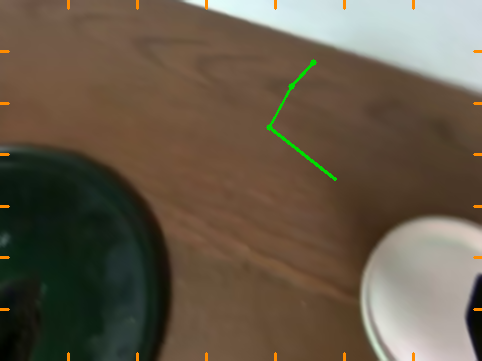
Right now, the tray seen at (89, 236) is 404 mm from the gripper tips.
